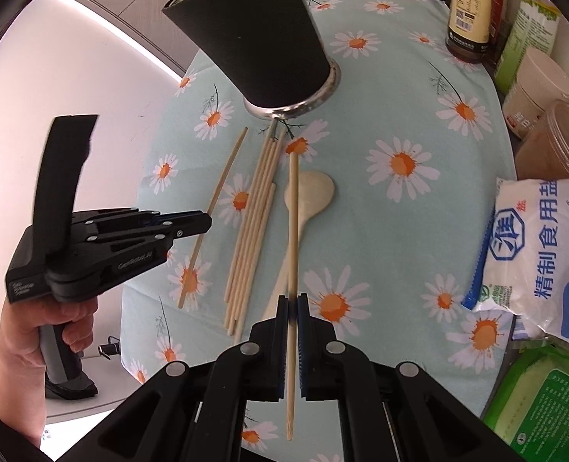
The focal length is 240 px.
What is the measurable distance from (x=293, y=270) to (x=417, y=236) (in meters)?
0.107

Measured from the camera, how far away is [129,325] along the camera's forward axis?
279 millimetres

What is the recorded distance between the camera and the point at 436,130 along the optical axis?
171 millimetres

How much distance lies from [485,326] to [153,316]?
36.0cm

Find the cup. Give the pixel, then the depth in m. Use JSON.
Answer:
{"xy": [254, 45], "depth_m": 0.144}

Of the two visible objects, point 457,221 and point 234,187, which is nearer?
point 457,221

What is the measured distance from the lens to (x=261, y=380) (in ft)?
0.214

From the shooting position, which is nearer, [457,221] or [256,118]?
[457,221]

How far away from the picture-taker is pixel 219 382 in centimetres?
6.0

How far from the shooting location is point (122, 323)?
287 mm

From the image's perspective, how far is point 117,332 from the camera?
1.160m

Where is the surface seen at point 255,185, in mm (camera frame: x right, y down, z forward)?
(-28, -45, 228)

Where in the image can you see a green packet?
[544,412]

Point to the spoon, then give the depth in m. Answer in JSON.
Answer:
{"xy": [316, 192], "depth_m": 0.195}

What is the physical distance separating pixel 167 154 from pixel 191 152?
2.13 inches

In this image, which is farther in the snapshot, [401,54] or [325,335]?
[401,54]

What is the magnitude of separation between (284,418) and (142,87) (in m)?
1.747

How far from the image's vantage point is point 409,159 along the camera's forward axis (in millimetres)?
177

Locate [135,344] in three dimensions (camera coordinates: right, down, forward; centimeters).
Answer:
(-22.0, 16.2, 26.9)

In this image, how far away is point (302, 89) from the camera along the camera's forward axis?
8.10 inches
